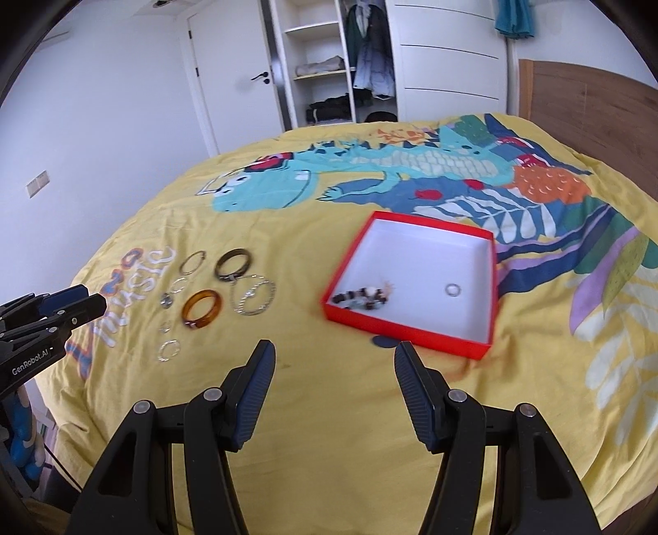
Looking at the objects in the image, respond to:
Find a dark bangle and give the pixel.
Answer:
(233, 264)

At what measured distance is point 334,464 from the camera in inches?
7.63

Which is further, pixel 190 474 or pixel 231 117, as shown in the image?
pixel 231 117

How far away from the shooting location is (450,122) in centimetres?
89.5

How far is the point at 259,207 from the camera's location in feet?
1.892

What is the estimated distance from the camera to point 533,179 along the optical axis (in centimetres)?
46.3

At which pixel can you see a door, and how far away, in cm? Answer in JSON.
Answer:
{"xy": [230, 78], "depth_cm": 152.8}

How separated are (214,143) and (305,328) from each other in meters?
2.561

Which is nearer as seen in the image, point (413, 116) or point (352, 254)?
point (352, 254)

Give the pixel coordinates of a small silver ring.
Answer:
[452,290]

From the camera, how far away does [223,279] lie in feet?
1.353

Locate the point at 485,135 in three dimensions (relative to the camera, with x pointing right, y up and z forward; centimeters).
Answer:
(58.1, 56.1, 73.3)

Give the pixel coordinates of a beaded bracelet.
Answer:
(364,297)

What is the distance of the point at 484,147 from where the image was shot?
2.255 ft

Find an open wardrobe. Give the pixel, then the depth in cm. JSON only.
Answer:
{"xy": [325, 62], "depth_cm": 120.9}

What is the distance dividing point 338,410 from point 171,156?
2355mm

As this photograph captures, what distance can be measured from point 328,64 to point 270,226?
58.44 inches

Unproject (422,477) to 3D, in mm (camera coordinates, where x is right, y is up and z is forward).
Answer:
(80, -179, 169)

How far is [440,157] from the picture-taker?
26.44 inches

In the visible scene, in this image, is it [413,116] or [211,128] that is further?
[211,128]

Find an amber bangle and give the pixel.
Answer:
(202,309)

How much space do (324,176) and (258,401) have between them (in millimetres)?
655

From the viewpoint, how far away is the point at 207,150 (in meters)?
2.114
